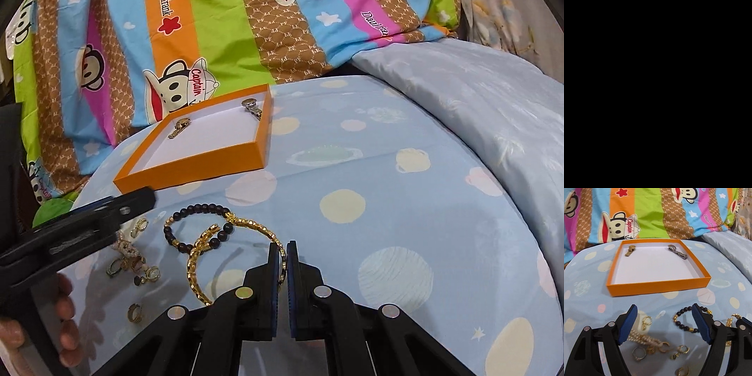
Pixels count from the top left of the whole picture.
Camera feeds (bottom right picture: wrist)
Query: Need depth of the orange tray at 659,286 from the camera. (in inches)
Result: 6.5 in
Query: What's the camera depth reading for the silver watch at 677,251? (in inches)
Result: 11.3 in
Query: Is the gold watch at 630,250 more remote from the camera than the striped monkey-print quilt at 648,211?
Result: no
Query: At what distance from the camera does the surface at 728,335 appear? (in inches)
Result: 2.2 in
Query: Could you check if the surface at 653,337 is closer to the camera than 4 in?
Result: no
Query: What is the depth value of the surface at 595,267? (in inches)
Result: 8.9 in
